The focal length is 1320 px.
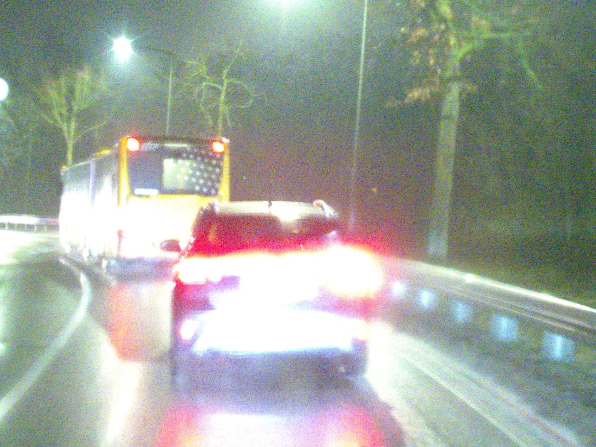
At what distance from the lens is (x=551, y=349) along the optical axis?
1366 centimetres

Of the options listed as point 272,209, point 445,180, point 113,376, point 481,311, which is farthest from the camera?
point 445,180

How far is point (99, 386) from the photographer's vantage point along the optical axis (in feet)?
36.4

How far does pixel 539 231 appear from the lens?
3106 cm

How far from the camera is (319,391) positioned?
10560 millimetres

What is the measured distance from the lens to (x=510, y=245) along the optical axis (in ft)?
106

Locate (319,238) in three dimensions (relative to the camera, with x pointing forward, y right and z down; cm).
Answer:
(1050, 17, 12)

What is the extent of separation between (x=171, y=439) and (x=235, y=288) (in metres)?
2.09

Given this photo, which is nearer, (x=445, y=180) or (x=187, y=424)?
(x=187, y=424)

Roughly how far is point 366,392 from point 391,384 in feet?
0.83

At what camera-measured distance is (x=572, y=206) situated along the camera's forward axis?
1197 inches

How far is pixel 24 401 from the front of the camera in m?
10.2

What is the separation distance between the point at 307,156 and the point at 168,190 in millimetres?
18431

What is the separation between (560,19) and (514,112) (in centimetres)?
1555

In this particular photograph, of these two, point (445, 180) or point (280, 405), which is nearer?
point (280, 405)

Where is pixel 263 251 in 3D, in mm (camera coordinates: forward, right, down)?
(10506, -275, 221)

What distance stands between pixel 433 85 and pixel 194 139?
9.24 meters

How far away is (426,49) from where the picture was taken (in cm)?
1973

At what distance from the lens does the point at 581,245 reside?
30.9 meters

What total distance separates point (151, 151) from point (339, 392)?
18467 millimetres

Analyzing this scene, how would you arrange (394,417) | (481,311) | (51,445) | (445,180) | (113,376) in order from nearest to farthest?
(51,445) → (394,417) → (113,376) → (481,311) → (445,180)

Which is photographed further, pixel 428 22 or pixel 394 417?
pixel 428 22

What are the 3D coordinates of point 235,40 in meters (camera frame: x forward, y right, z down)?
(44.65, -2.11, -6.15)
